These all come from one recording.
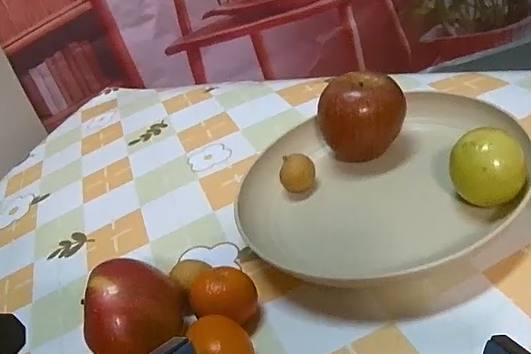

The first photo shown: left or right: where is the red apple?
right

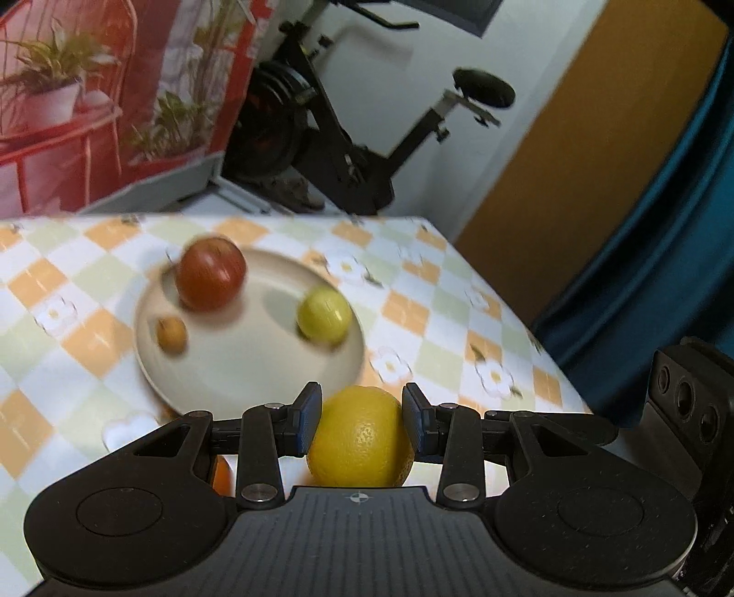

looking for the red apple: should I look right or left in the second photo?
left

